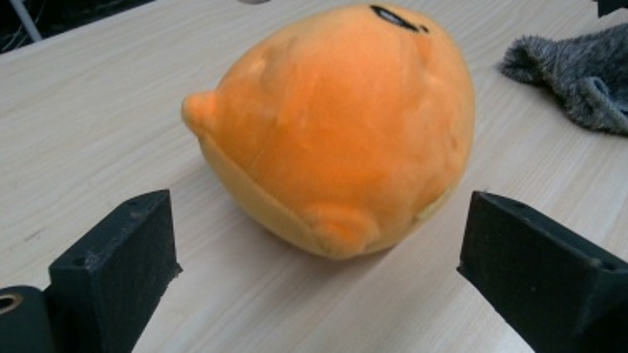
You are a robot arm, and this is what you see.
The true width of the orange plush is 12.3 cm.
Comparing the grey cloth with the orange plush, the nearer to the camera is the orange plush.
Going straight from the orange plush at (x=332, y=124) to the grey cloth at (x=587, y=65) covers 25.8 cm.
